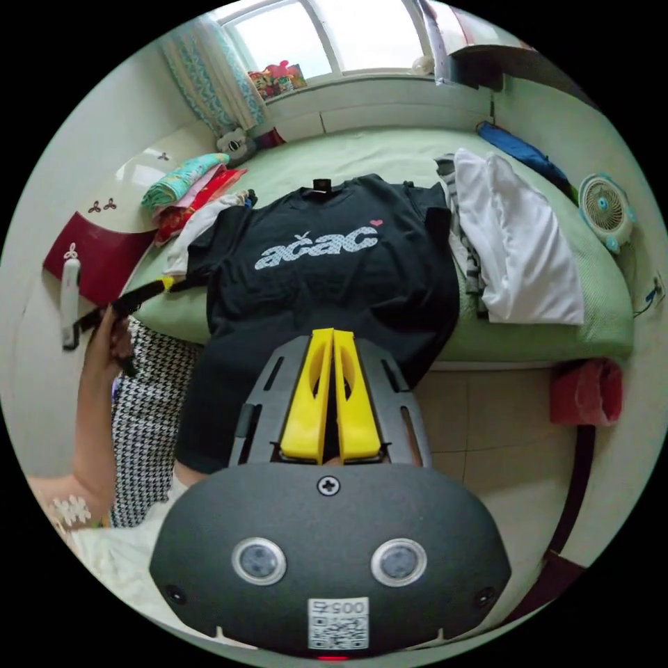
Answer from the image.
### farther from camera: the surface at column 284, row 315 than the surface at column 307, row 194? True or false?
false

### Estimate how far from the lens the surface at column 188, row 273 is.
55.6cm

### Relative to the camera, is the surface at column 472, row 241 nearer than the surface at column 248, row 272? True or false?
true

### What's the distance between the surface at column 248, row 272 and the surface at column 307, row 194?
39.2cm

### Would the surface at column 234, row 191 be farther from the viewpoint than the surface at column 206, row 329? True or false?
true

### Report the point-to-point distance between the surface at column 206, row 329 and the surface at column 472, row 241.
76.6cm

